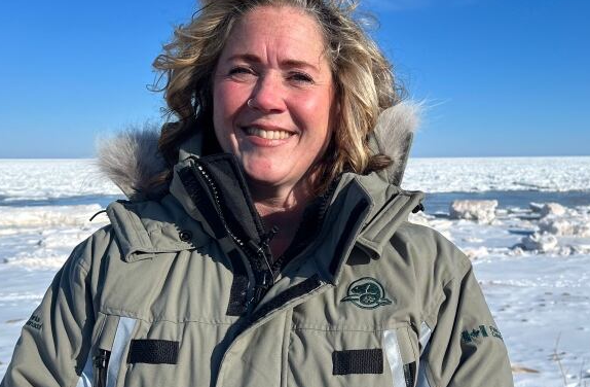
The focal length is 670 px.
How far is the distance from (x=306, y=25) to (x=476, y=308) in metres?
0.93

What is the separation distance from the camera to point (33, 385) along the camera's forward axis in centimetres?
172

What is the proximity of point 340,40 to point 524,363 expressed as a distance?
417 centimetres

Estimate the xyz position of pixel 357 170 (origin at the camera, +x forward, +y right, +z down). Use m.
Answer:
(2.06, 0.19, -0.07)

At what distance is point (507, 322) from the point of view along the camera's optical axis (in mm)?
6660

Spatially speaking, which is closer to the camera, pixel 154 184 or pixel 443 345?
pixel 443 345

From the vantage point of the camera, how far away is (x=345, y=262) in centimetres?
174

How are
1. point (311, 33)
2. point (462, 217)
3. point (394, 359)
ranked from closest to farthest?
point (394, 359)
point (311, 33)
point (462, 217)

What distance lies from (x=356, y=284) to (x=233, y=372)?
1.25 ft

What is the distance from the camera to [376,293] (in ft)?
5.66

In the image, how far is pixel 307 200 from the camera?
208 centimetres

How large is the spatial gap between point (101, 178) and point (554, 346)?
4810 mm

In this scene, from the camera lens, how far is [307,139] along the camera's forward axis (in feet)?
6.40

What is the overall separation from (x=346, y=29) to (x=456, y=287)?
0.84 meters

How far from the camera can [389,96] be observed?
226 cm

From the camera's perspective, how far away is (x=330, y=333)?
168cm

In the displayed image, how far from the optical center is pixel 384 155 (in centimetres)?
211

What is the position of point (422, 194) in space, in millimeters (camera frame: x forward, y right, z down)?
(1867, 355, 1)

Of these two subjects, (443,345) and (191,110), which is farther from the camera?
(191,110)

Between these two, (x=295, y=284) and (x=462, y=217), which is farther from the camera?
(x=462, y=217)

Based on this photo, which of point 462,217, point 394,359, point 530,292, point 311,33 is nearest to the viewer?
point 394,359

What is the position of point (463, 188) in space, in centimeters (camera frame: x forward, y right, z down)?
(2894, 723, -20)

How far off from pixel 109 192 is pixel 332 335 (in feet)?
85.5
